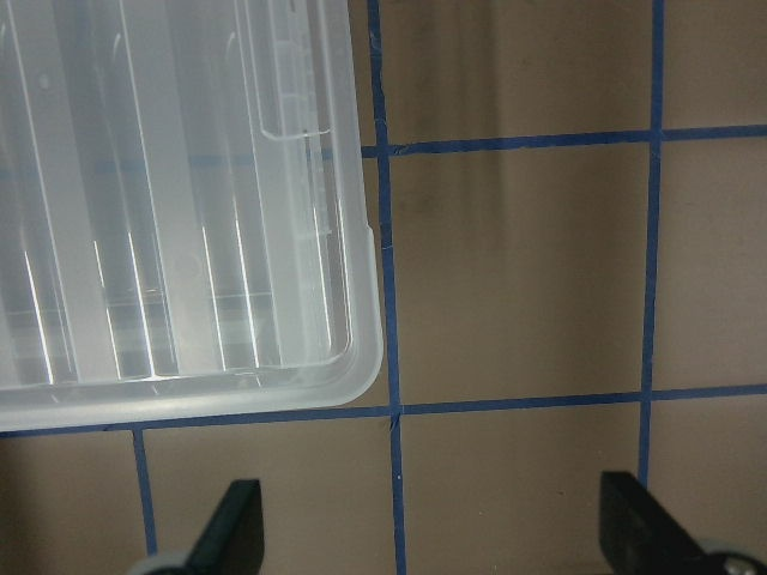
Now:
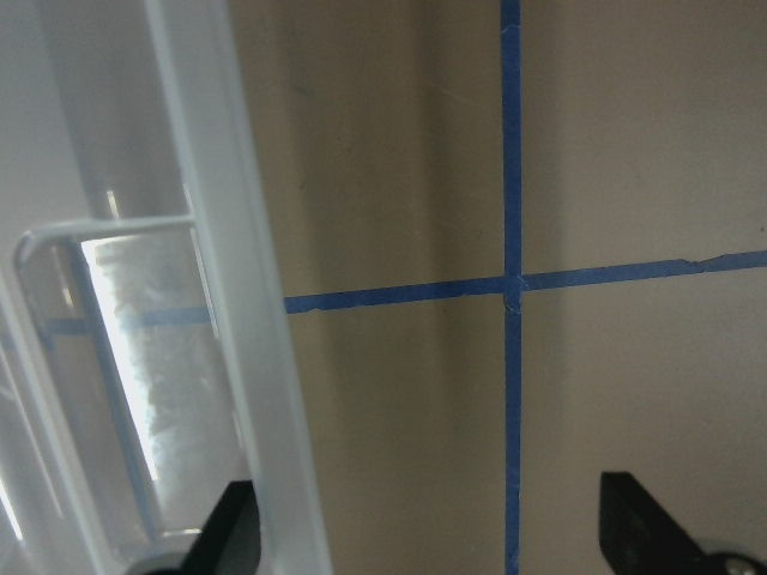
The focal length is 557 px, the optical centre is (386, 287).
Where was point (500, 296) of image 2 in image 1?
[647, 144]
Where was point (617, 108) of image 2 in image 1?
[726, 18]
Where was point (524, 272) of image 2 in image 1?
[663, 127]
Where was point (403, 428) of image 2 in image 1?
[574, 241]
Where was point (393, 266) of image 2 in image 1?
[577, 119]
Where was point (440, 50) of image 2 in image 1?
out of view
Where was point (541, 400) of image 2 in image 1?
[672, 225]
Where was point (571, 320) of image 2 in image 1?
[694, 164]
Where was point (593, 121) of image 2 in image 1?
[711, 26]
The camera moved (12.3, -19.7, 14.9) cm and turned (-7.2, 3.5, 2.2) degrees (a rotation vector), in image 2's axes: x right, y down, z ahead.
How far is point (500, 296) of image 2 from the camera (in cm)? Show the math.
Match in image 1: (647, 144)
Lens distortion: small
With the camera's turn undone = (647, 144) rotated by (7.2, -3.5, -2.2) degrees = (609, 62)
Disparity in y = 62 - 296 = -234 px
Pixels from centre = 62 - 287 = -225 px
Depth = (focal length * move down - pixels from centre * move ahead) / disparity = (557 * (-19.7) - (-225) * 14.9) / (-234) = (-10972.9 - (-3352.5)) / (-234) = -7620.4 / (-234) = 32.6 cm
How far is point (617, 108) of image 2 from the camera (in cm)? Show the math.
Match in image 1: (726, 18)
Lens distortion: small
With the camera's turn undone = (726, 18) rotated by (7.2, -3.5, -2.2) degrees = (691, -76)
Disparity in y = -76 - 108 = -184 px
Pixels from centre = -76 - 287 = -363 px
Depth = (focal length * move down - pixels from centre * move ahead) / disparity = (557 * (-19.7) - (-363) * 14.9) / (-184) = (-10972.9 - (-5408.7)) / (-184) = -5564.2 / (-184) = 30.2 cm
